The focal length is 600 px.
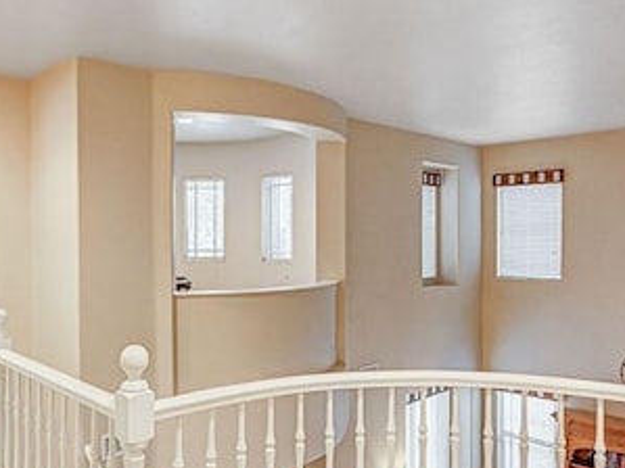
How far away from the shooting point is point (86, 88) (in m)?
3.70

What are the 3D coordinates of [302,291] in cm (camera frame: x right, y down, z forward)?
(-10, 46, 483)

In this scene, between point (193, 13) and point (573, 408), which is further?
point (573, 408)

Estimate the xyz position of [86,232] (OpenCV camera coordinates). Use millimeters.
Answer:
(-1442, -6, 3687)

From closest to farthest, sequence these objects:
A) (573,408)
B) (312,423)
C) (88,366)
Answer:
(88,366) < (312,423) < (573,408)

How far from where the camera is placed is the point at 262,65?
13.3ft

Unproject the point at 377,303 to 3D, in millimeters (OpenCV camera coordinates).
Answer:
(633, 717, 6198)

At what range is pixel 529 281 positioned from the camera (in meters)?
7.33

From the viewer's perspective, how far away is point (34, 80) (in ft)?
13.6

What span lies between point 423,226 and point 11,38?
4.94m

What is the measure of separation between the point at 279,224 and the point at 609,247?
3646 mm

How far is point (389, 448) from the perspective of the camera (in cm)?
206

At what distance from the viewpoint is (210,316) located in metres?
4.25

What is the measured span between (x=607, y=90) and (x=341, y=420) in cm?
346

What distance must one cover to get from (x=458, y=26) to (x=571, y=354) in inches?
188

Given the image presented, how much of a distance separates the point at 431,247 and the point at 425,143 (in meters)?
1.32

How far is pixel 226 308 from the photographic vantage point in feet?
14.1

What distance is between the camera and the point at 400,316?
6.46 metres

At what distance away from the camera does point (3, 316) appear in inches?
90.9

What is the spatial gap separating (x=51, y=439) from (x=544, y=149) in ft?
21.7

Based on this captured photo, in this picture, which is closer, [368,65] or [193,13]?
[193,13]

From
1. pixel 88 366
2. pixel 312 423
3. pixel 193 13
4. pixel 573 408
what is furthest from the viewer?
pixel 573 408
